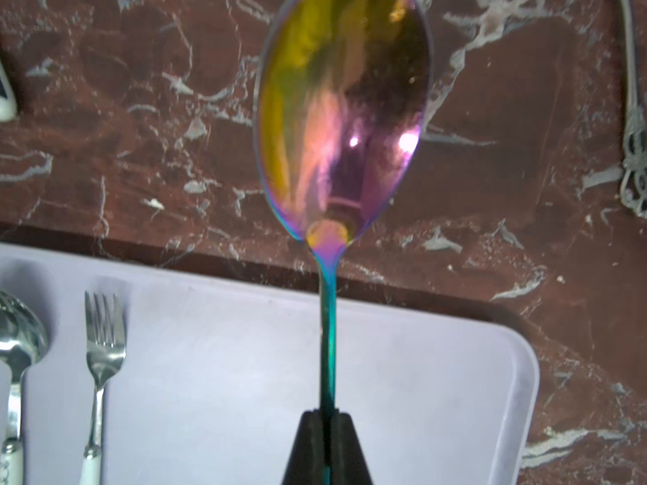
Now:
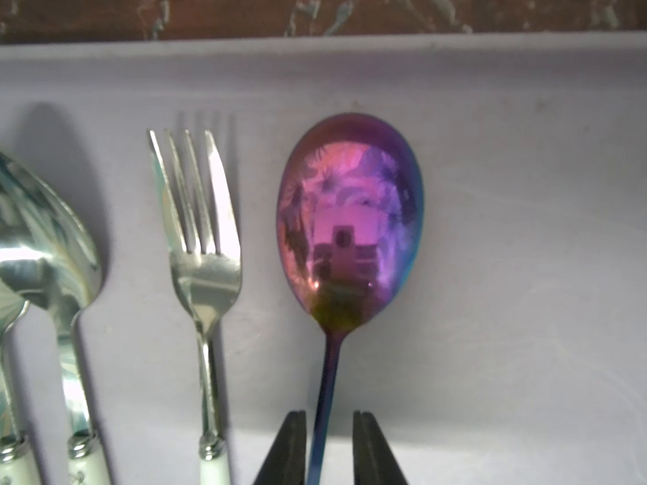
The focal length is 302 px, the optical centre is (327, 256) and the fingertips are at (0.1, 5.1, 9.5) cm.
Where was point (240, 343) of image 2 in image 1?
[119, 392]
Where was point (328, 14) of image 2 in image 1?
[183, 248]
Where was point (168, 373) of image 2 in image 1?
[74, 406]
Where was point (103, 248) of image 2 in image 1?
[50, 335]
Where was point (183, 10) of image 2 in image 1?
[115, 232]
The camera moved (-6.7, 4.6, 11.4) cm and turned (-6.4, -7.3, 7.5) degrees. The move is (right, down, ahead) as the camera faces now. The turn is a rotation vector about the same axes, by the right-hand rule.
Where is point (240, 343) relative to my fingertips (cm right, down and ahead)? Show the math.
Same point in image 1: (119, 392)
Lens distortion: small
Corrected for the turn = (119, 392) rotated by (6.4, 7.3, -7.5) degrees = (194, 366)
Parallax in x = 194 - 240 = -46 px
Pixels from centre = 194 - 327 = -133 px
Depth = (focal length * move right - pixels from centre * move ahead) / parallax = (302 * (-6.7) - (-133) * 11.4) / (-46) = (-2023.4 - (-1516.2)) / (-46) = -507.2 / (-46) = 11.0 cm
Right of the camera ~ -3.2 cm
Down from the camera ~ 2.9 cm
From the fingertips = (right, down, depth) - fingertips = (-3.2, 2.9, 11.0) - (0.1, 5.1, 9.5) = (-3.3, -2.2, 1.5) cm
Between the fingers? no
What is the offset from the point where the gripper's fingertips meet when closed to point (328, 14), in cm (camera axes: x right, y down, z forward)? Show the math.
Same point in image 1: (183, 248)
Lens distortion: small
Corrected for the turn = (183, 248) rotated by (6.4, 7.3, -7.5) degrees = (225, 231)
Parallax in y = 231 - 14 = 217 px
Pixels from centre = 231 - 256 = -25 px
Depth = (focal length * move down - pixels from centre * move ahead) / parallax = (302 * 4.6 - (-25) * 11.4) / 217 = (1389.2 - (-285)) / 217 = 1674.2 / 217 = 7.7 cm
Right of the camera ~ 0.0 cm
Down from the camera ~ -5.8 cm
From the fingertips = (right, down, depth) - fingertips = (0.0, -5.8, 7.7) - (0.1, 5.1, 9.5) = (-0.1, -10.9, -1.8) cm
Between the fingers? no
